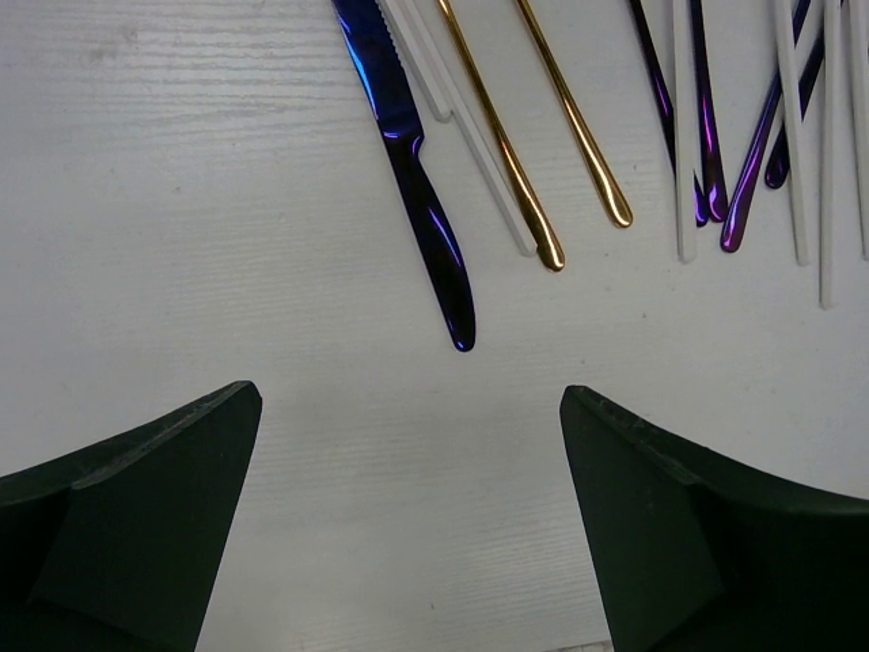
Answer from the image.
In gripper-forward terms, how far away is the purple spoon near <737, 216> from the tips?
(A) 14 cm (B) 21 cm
A
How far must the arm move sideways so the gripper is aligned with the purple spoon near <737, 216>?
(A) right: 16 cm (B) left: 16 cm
A
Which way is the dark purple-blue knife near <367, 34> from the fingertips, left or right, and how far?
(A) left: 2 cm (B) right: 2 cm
A
